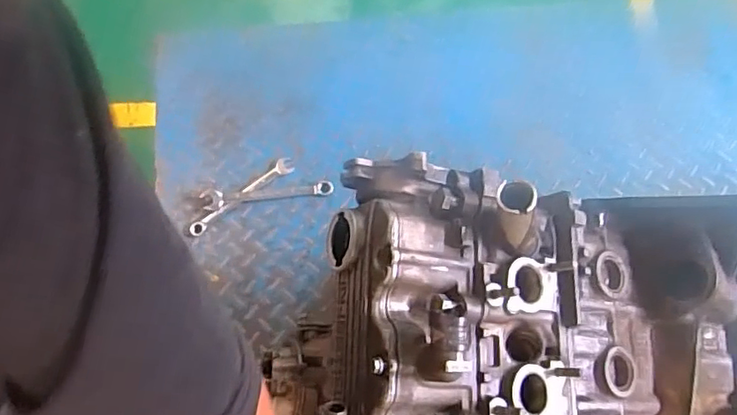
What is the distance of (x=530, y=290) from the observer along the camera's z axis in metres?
0.516

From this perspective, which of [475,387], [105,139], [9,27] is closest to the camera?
[9,27]

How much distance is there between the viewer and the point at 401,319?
44.9 cm

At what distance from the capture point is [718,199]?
1.783ft

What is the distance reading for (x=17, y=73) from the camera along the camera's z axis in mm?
176

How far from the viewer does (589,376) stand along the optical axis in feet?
1.685

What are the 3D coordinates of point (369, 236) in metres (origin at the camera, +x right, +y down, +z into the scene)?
(0.001, 0.024, 0.464)

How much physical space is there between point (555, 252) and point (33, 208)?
44.9cm

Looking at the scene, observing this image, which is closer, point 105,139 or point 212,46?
point 105,139

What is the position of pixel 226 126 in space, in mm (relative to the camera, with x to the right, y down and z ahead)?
(-230, -131, 902)

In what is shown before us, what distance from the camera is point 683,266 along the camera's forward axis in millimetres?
564

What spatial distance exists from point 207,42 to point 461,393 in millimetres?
707

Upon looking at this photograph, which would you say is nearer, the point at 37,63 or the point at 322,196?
the point at 37,63

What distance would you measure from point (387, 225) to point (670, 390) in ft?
1.170

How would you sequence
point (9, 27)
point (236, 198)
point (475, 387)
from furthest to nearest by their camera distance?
point (236, 198)
point (475, 387)
point (9, 27)

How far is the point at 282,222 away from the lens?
2.873 ft

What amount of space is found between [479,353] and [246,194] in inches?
20.46

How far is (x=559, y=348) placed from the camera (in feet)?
1.646

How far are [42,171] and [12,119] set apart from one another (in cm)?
1.9

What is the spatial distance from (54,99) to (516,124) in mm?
812

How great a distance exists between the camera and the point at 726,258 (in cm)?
55.1

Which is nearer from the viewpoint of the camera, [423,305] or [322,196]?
[423,305]

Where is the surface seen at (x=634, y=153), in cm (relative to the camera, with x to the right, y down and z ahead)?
(43.6, -8.9, 91.4)
